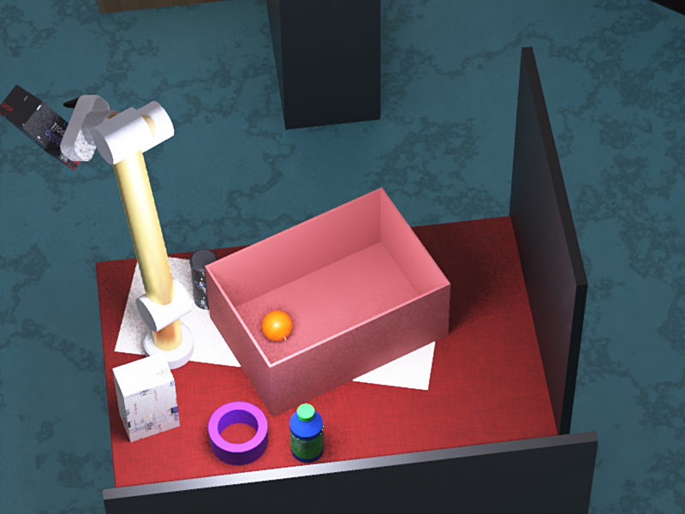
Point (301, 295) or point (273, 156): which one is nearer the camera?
point (301, 295)

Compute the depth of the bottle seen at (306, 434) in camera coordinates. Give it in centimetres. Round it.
440

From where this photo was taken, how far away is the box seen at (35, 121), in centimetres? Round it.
446

